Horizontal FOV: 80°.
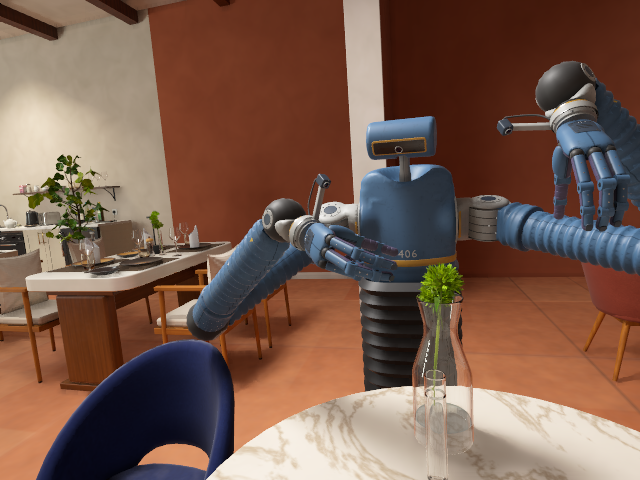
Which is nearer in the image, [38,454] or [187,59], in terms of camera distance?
[38,454]

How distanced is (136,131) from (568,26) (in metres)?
5.413

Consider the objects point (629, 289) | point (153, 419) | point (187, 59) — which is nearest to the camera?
point (153, 419)

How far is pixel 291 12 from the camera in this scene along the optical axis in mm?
4671

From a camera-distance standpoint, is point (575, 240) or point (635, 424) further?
point (635, 424)

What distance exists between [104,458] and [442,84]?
4.545 m

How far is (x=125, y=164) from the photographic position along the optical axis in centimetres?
553.7

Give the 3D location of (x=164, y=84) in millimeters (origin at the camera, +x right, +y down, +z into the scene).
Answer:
(-2108, -2108, 5210)

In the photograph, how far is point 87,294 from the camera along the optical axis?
2.346m

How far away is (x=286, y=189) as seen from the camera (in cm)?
500.9

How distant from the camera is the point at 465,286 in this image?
4.248 m

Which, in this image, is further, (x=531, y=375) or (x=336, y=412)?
(x=531, y=375)

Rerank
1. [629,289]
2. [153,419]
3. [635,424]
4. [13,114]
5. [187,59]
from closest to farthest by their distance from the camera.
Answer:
[153,419]
[635,424]
[629,289]
[187,59]
[13,114]

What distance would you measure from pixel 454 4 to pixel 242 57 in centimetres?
257.1

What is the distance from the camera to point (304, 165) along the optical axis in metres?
4.906

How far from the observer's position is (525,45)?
4.132 m

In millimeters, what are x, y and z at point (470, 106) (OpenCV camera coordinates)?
(1702, -1509, 4346)

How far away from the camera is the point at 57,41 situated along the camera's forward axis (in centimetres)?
551.4

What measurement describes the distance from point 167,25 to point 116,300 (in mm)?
4115

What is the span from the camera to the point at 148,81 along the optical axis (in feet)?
17.259

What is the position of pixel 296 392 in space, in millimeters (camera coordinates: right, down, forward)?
(-138, 897, 2260)

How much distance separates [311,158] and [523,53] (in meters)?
2.605

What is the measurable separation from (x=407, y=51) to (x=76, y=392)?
4.502m
